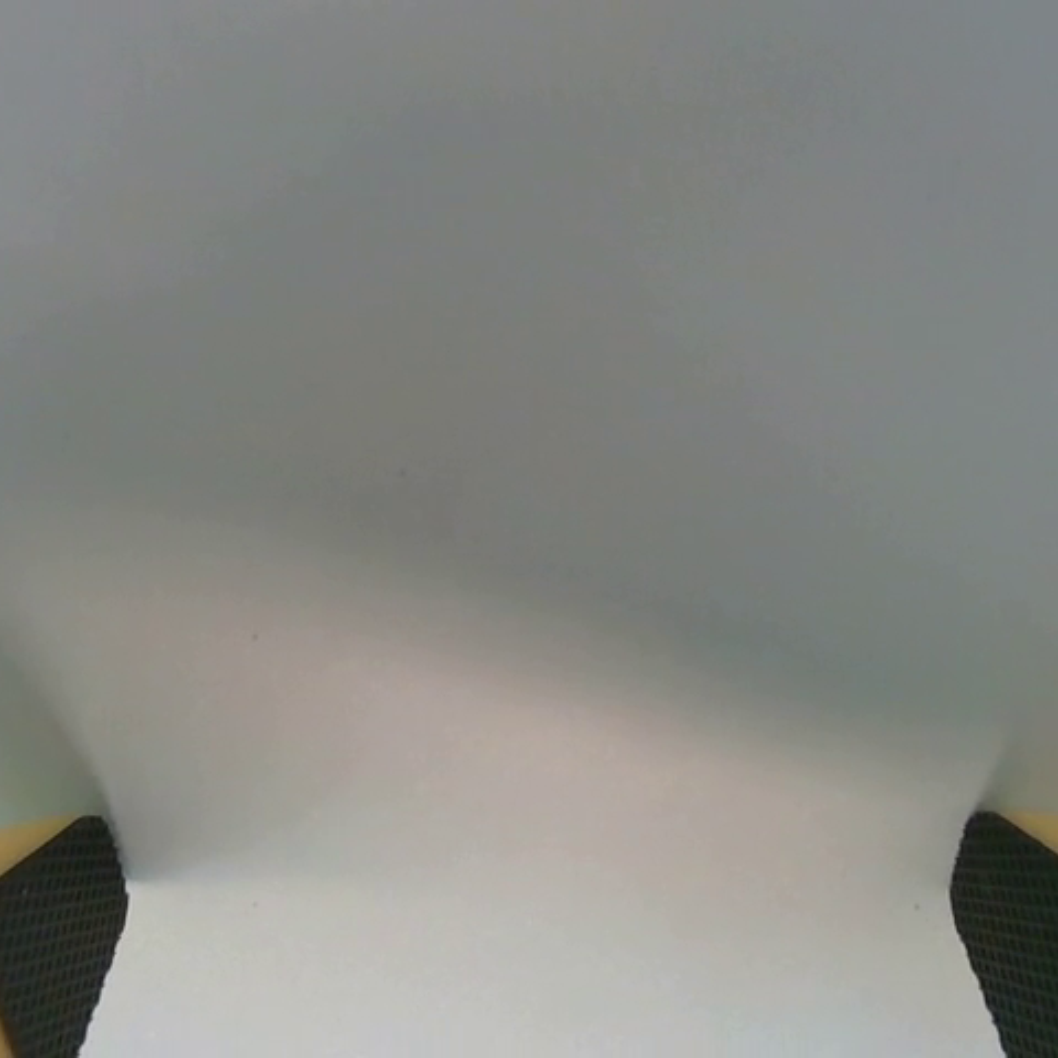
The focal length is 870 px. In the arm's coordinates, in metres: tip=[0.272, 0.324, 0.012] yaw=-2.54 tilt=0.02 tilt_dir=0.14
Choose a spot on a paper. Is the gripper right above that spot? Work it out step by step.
Paper: at (534, 444)
Where the gripper would land: (536, 858)
Offset right in the picture ≈ 0.000 m
Offset up in the picture ≈ 0.048 m
Picture right, in the arm's axes = (cos(yaw), sin(yaw)) = (cos(-2.54), sin(-2.54)) = (-0.824, -0.566)
Picture up, in the arm's axes = (-sin(yaw), cos(yaw)) = (0.566, -0.824)
Move = offset right × picture right + offset up × picture up = 0.000 × (-0.824, -0.566) + 0.048 × (0.566, -0.824) = (0.027, -0.040) m
New position = tip + move = (0.272, 0.324) + (0.027, -0.040) = (0.299, 0.284) m
Length of the move = √(0.027² + (-0.040)²) = 0.048 m
Lined up (within 0.02 m)? 0.048 ≥ 0.02, so no
